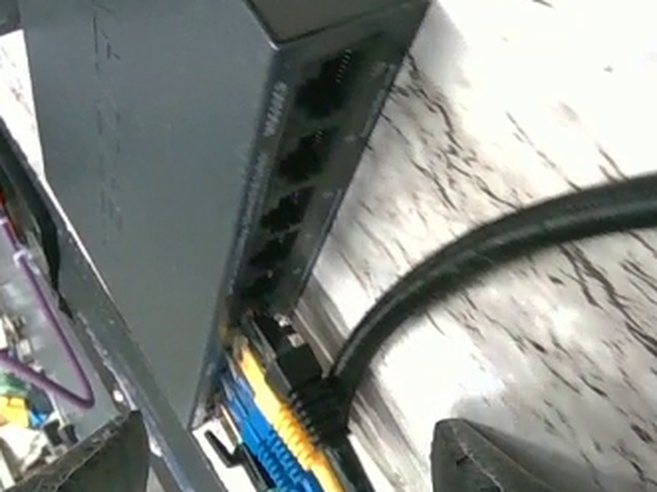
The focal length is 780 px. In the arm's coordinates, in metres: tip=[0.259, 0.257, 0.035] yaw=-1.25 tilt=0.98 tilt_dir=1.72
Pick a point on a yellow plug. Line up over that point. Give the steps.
Yellow plug: pixel (276, 411)
Where the gripper would land: (396, 378)
Gap right in the image ≈ -0.022 m
Gap up in the image ≈ -0.019 m
Image right, in the arm's axes = (cos(yaw), sin(yaw)) = (cos(-1.25), sin(-1.25)) = (0.315, -0.949)
Image up, in the arm's axes = (-sin(yaw), cos(yaw)) = (0.949, 0.315)
Move = gap right × image right + gap up × image up = -0.022 × (0.315, -0.949) + (-0.019) × (0.949, 0.315) = (-0.025, 0.015) m
Goal = tip + move = (0.259, 0.257) + (-0.025, 0.015) = (0.234, 0.272) m
Distance to move = √((-0.025)² + 0.015²) = 0.029 m
Already lined up (within 0.02 m)? 0.029 ≥ 0.02, so no
